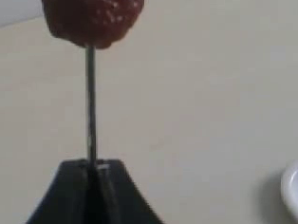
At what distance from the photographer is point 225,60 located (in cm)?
43.9

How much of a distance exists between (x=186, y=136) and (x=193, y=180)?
41 millimetres

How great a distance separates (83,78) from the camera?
42.8cm

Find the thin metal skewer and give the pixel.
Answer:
(90, 100)

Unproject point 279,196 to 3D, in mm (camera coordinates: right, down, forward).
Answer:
(87, 56, 340)

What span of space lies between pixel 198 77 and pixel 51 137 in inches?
5.56

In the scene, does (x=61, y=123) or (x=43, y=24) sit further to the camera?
(x=43, y=24)

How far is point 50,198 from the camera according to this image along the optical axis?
3.69 inches

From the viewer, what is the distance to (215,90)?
41.1 cm

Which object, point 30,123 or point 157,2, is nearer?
point 30,123

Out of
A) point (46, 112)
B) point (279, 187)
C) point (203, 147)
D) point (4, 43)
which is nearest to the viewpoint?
point (279, 187)

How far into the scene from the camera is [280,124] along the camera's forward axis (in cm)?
38.4

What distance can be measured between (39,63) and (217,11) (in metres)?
0.192

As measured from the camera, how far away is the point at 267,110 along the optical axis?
1.295 feet

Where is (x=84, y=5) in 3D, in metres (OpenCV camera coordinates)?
(-0.014, -0.024, 0.102)

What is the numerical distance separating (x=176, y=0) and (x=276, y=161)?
0.224 metres

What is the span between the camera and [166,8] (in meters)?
0.501

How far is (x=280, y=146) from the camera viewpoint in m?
0.370
